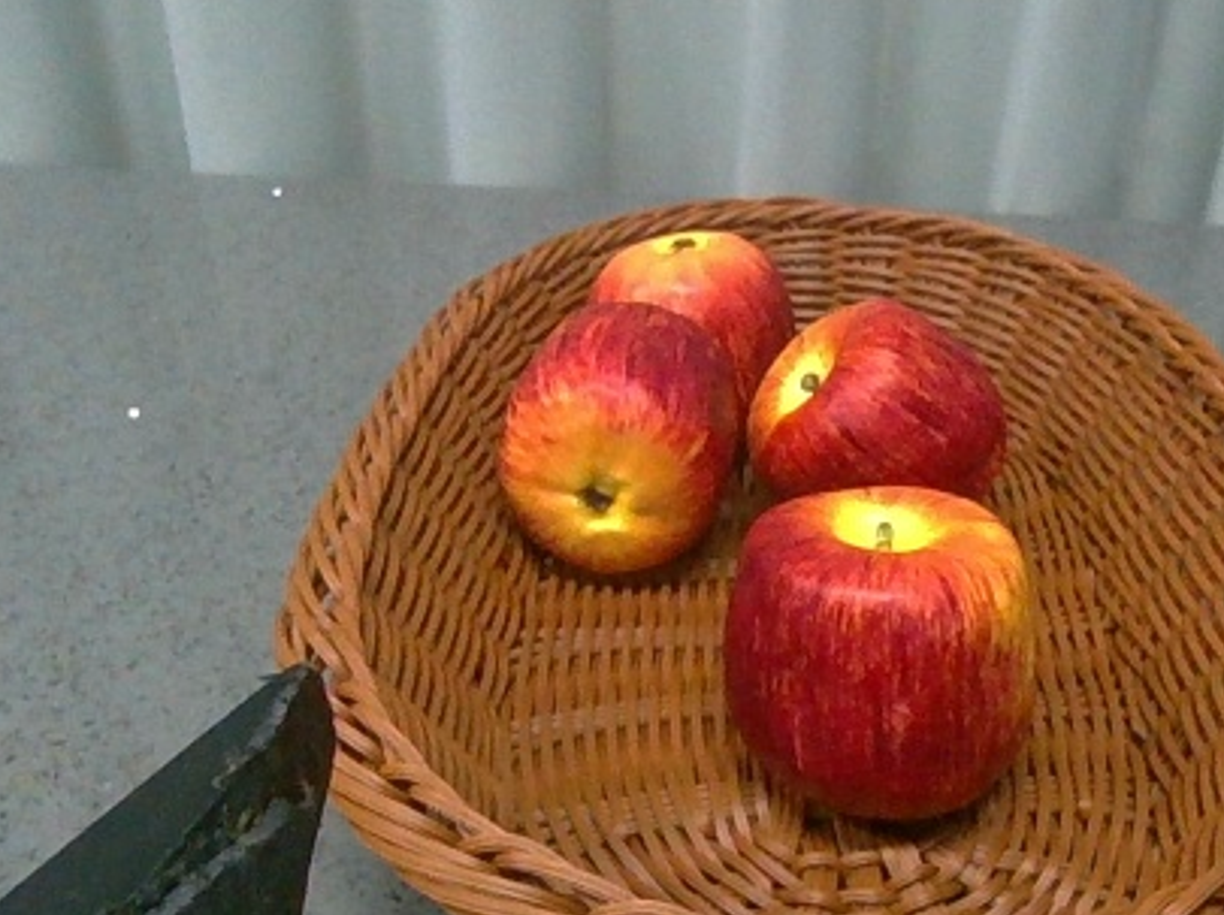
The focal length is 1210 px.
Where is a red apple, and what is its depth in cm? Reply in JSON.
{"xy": [874, 397], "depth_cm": 31.3}
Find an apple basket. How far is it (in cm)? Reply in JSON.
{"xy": [545, 768], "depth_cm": 27.4}
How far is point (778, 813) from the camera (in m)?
0.27
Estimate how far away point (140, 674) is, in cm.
31.6
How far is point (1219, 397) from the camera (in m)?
0.33
